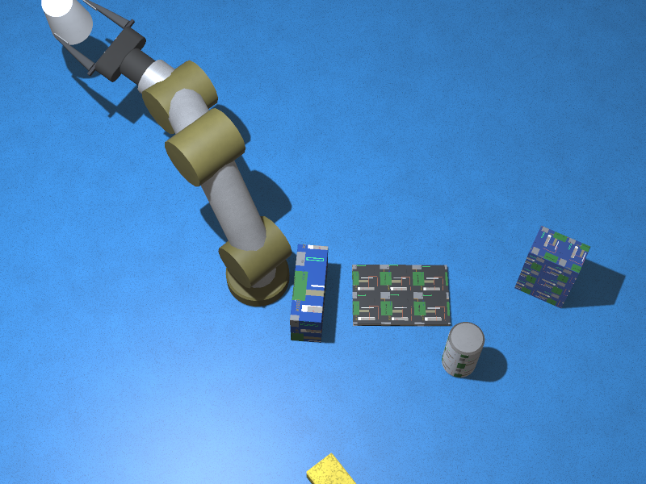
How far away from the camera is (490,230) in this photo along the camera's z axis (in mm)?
2087

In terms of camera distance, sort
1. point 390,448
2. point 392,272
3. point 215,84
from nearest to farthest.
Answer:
point 390,448 < point 392,272 < point 215,84

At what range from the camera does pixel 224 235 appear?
2.077 m

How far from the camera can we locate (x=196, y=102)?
1805mm

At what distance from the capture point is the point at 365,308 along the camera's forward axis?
1.991 meters

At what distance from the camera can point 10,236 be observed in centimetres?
207.2

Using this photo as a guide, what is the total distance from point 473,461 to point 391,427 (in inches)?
6.37

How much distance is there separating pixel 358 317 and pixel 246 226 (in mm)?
307

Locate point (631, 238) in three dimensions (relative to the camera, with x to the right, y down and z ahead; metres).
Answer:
(0.634, -0.007, 2.081)

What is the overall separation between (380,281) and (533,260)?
1.005 feet

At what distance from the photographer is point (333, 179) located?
214.2 centimetres

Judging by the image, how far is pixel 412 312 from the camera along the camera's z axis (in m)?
1.988

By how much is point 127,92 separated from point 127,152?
16.0 centimetres

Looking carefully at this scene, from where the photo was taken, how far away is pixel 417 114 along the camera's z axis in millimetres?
2222

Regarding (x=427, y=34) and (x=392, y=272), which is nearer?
(x=392, y=272)

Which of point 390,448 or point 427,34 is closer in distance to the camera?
point 390,448

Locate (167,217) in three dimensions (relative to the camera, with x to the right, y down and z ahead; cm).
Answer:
(-32.2, -5.1, 209.6)

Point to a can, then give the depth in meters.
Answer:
(463, 349), 1.832 meters
